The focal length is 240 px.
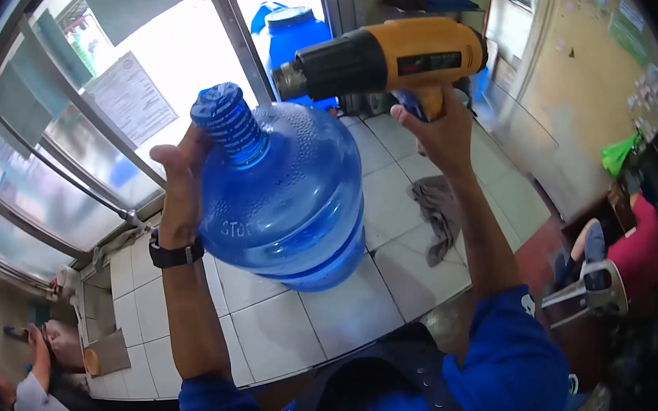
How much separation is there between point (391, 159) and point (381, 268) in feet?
1.075

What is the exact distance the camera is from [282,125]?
0.947 ft

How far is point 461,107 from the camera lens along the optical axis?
0.847 ft

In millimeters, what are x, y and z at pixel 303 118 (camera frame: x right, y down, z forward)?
(-33, -113, 299)

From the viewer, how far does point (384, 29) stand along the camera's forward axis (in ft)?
0.603

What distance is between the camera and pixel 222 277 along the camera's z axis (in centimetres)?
61.7

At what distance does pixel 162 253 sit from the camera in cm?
21.7

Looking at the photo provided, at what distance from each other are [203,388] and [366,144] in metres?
0.730

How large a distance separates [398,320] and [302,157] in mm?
444

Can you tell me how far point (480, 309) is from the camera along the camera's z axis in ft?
1.006

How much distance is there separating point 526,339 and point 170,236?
414 mm

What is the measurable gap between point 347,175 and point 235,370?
1.874ft

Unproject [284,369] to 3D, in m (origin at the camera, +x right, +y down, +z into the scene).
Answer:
(-0.108, 0.401, 0.490)

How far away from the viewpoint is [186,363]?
0.765 ft

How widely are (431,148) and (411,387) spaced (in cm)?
28.9

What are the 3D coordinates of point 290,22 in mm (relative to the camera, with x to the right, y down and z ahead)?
(-90, -454, 469)

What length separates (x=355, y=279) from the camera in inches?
22.33

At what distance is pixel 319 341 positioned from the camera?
0.510 meters
